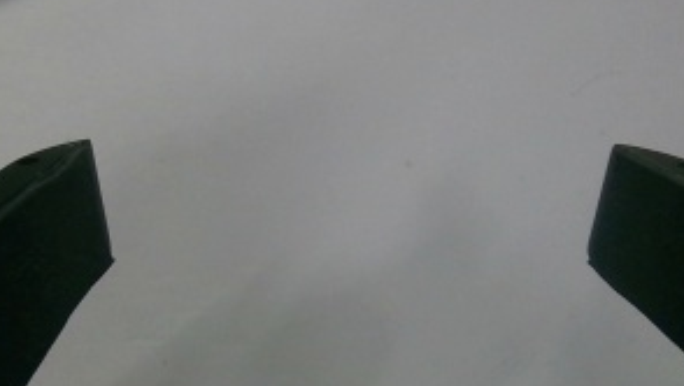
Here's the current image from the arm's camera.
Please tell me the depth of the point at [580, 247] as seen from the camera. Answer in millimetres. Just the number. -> 150
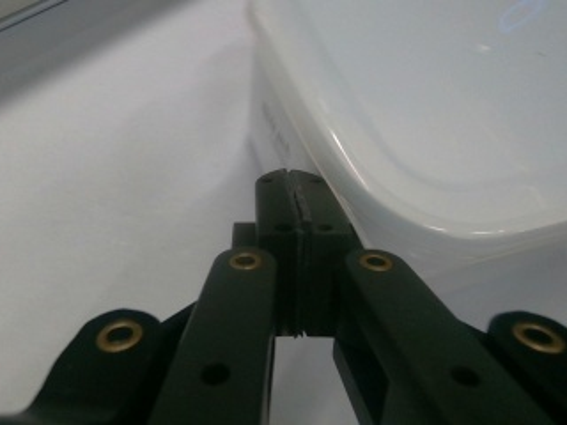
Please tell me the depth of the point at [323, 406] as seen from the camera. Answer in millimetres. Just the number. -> 118
